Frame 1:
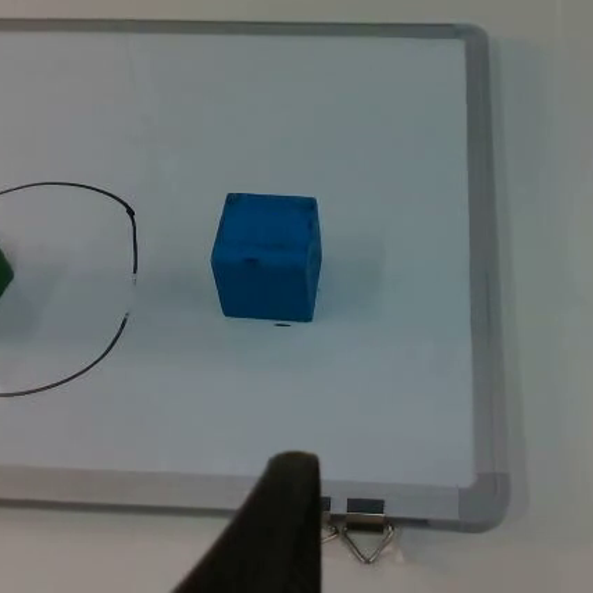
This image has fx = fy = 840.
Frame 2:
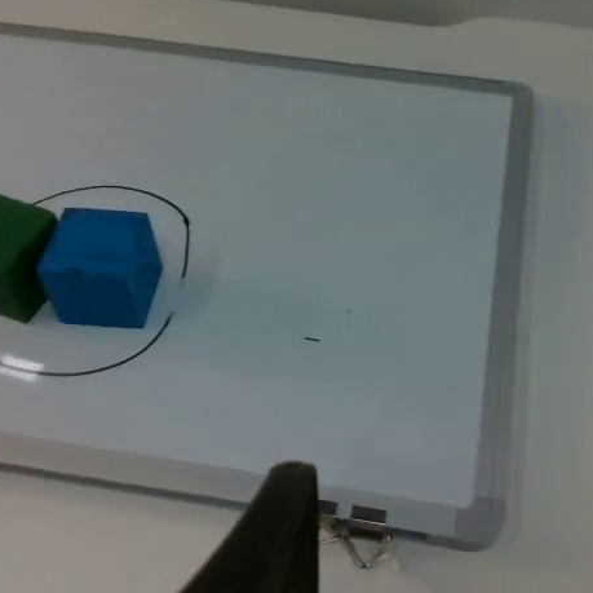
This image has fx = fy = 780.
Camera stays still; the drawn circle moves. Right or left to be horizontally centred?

right

